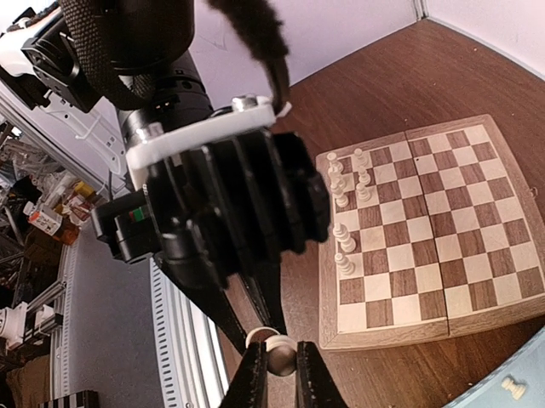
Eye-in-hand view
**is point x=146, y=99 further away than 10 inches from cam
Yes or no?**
No.

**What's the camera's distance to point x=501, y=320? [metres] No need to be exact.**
0.21 metres.

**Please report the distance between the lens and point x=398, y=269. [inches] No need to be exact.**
12 inches.

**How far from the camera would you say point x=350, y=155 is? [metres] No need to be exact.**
0.42 metres.

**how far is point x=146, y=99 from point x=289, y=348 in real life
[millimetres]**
132 millimetres.

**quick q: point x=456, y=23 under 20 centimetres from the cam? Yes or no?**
No.

